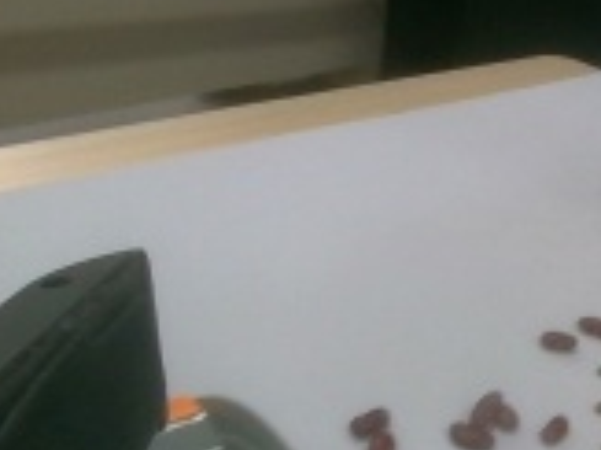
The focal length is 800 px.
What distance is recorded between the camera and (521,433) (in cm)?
27.3

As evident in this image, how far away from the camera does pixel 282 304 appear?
34.3cm

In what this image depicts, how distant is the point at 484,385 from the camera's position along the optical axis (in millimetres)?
296

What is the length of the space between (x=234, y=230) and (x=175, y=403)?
12.8cm

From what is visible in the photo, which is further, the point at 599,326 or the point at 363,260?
the point at 363,260

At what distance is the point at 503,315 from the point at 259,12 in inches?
57.12

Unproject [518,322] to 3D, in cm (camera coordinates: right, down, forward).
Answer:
(9.3, 4.2, 33.0)

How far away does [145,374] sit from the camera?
90 mm

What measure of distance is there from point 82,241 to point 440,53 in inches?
55.30

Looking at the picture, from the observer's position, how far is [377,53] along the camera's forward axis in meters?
1.880

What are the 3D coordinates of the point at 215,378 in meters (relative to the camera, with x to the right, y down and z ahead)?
(-0.029, 0.056, 0.301)

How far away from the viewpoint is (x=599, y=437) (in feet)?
0.882

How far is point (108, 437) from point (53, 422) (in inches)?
0.40

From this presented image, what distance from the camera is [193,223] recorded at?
0.402m

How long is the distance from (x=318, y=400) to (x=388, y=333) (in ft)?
0.157

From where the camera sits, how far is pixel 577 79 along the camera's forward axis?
63.1 cm

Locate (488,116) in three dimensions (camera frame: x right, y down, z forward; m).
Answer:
(0.132, -0.076, 0.547)

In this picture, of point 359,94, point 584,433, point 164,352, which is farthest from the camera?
point 359,94

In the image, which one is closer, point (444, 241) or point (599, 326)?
point (599, 326)

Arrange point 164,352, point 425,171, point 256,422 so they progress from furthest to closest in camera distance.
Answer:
point 425,171 > point 164,352 > point 256,422

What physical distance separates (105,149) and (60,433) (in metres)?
0.458

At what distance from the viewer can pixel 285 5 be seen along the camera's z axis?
67.65 inches

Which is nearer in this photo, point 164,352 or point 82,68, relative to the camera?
point 164,352
